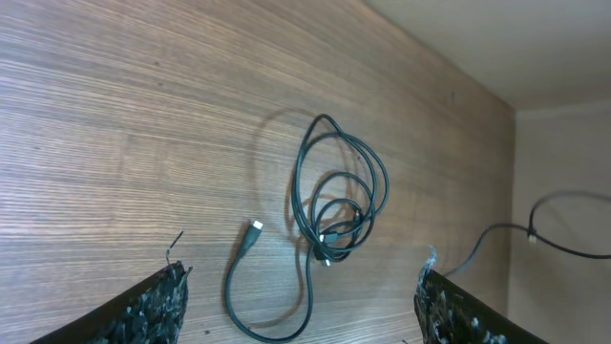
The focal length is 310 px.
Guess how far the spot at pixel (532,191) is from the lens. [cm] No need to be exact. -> 83 centimetres
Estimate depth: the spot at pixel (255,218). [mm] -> 373 millimetres
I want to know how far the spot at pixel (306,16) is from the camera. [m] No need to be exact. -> 0.43 metres
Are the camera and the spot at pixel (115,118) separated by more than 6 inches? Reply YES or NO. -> YES
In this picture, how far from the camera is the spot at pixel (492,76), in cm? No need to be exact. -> 71 centimetres
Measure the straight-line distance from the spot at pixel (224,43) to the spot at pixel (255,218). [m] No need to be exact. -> 0.21 metres
